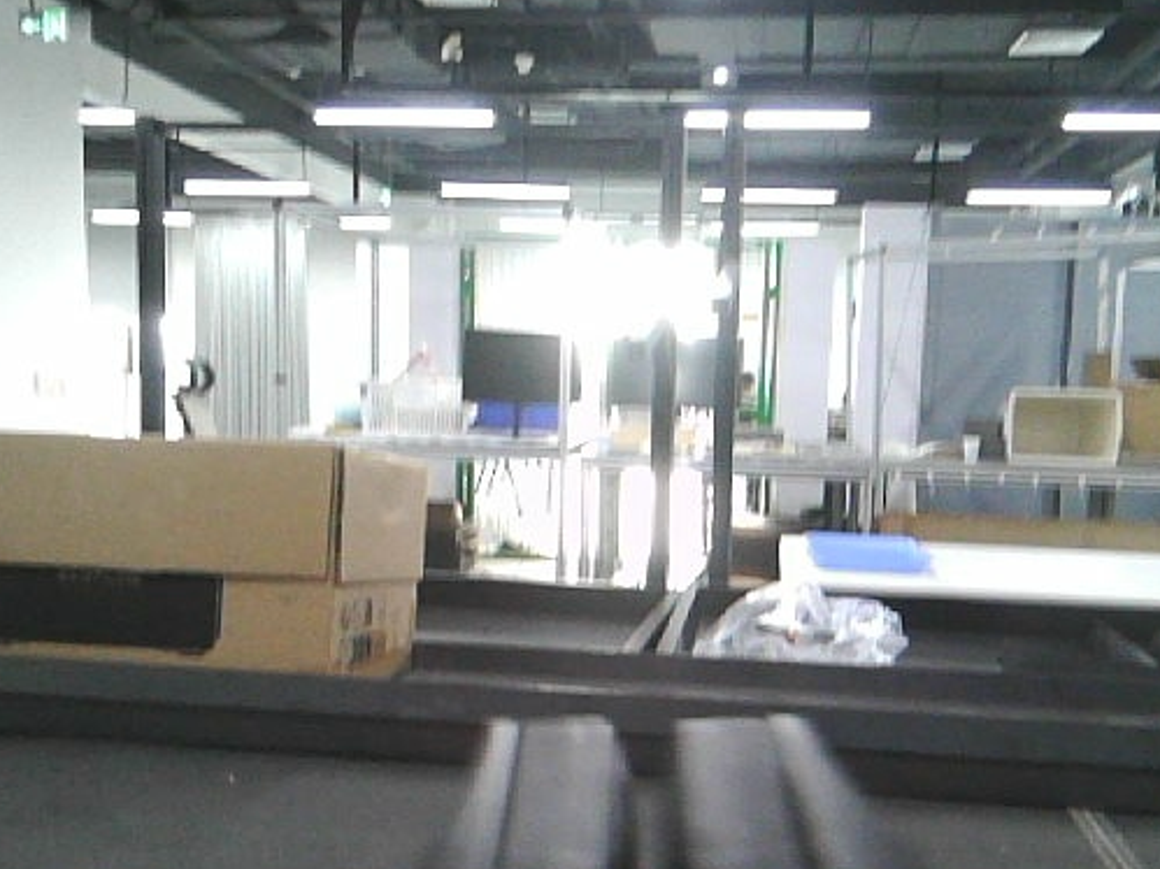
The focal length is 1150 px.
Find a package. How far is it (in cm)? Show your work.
Pixel: (252, 556)
Opposite edges: (150, 660), (158, 440)
Size in pixels = √((158 − 150)² + (660 − 440)²) = 220 px
Physical size ≈ 21.8 cm
Depth = focal length × physical size ÷ size in pixels = 1150 × 21.8 ÷ 220 = 114.0 cm
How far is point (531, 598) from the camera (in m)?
2.08
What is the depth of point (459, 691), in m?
1.07
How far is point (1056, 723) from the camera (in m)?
0.98
